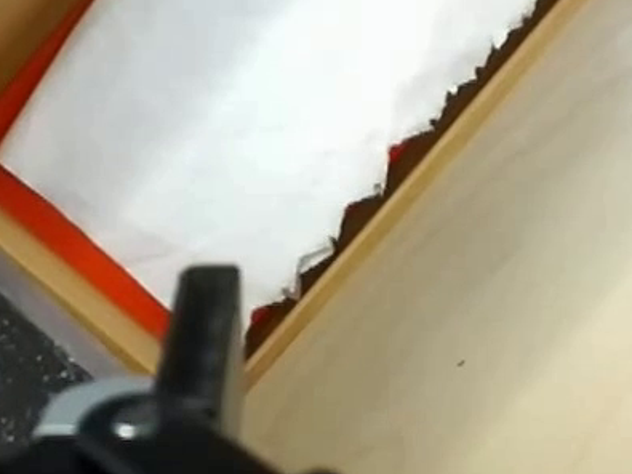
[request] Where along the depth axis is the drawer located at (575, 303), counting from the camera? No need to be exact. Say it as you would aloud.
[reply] Forty-five centimetres
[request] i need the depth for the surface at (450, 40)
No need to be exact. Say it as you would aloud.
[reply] Forty-three centimetres
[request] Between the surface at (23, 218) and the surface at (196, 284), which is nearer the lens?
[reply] The surface at (196, 284)
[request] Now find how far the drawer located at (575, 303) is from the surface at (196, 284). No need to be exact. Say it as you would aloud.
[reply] Thirty-two centimetres
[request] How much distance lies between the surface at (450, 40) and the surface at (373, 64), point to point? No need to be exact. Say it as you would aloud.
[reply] Three centimetres
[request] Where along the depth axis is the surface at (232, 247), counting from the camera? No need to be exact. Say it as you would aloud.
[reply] Forty-three centimetres
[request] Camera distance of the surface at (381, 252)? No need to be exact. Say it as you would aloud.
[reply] Forty-five centimetres
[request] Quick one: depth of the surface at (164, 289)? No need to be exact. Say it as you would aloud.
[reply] Forty-three centimetres
